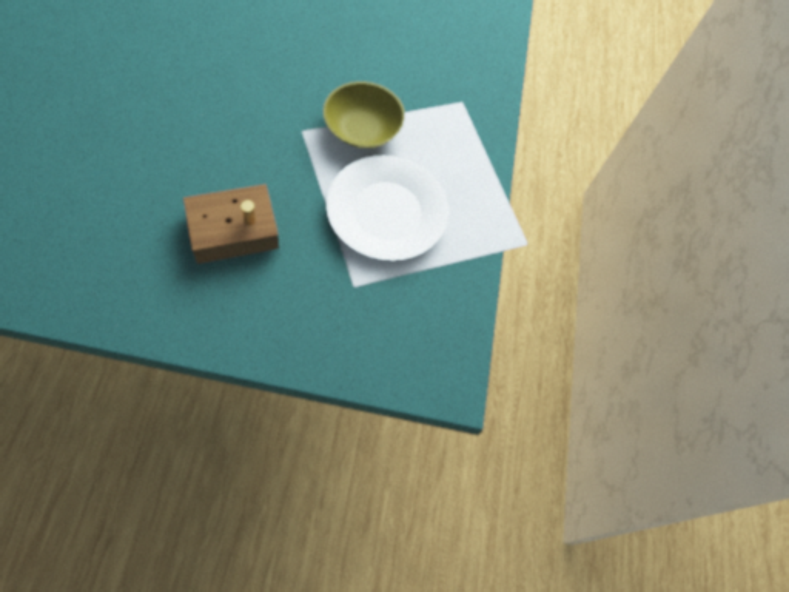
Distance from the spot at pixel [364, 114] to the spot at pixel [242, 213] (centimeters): 26.4
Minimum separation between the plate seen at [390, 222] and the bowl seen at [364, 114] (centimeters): 1.2
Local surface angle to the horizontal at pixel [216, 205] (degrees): 0
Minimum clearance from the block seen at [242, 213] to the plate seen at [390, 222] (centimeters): 7.1
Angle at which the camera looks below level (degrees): 64
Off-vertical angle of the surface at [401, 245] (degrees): 69
